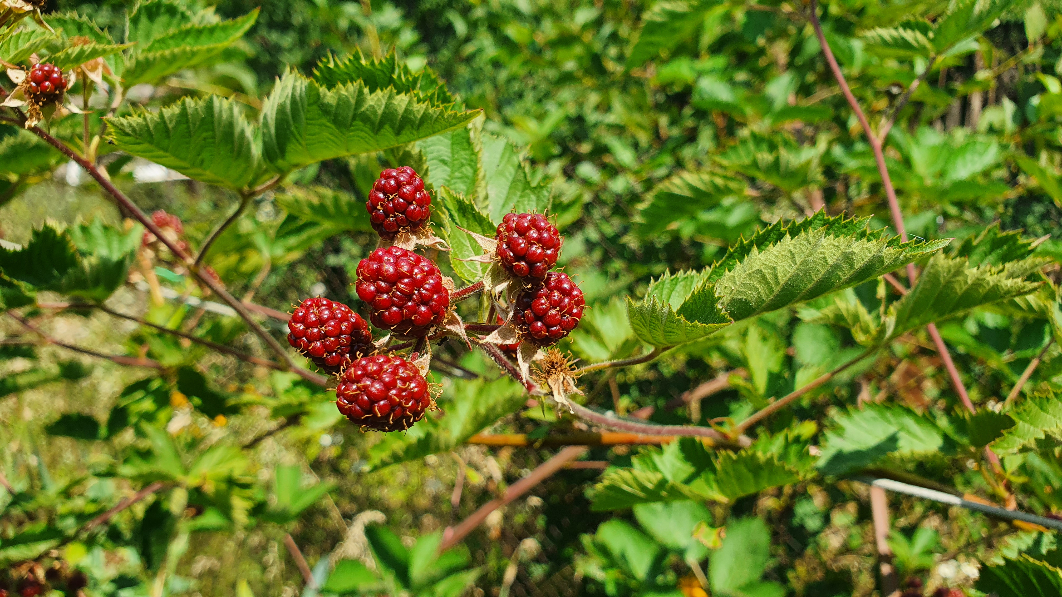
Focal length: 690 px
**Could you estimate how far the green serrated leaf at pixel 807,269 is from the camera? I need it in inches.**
Around 4.6 in.

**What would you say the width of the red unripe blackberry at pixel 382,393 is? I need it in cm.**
It's about 1.6 cm across.

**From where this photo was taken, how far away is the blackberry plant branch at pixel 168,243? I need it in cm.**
I'd estimate 16.2 cm.

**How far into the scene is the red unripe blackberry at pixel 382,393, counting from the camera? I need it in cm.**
That's 11.3 cm.

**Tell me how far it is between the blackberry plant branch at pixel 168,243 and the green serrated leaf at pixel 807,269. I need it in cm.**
Around 14.1 cm, point to point.

